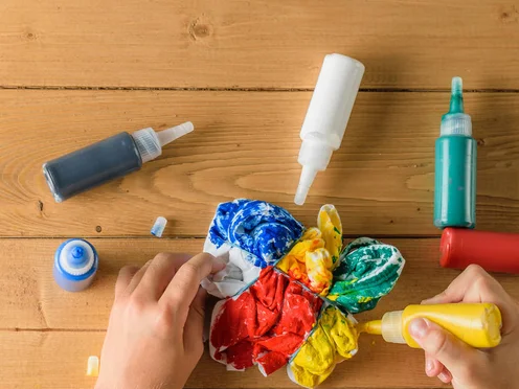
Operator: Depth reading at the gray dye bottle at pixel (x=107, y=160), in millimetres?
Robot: 878
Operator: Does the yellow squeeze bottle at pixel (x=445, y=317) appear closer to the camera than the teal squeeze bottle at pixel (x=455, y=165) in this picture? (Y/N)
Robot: Y
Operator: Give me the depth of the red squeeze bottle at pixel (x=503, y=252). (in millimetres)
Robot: 888
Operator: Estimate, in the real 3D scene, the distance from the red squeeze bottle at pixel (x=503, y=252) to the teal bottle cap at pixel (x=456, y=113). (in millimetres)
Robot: 129
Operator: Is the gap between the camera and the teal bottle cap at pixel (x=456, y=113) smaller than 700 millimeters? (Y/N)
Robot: N
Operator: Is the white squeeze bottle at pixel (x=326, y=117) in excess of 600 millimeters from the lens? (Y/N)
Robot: Y
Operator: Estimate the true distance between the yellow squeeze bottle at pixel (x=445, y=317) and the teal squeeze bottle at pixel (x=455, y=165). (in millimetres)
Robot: 177
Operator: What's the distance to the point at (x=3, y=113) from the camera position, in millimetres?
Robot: 897
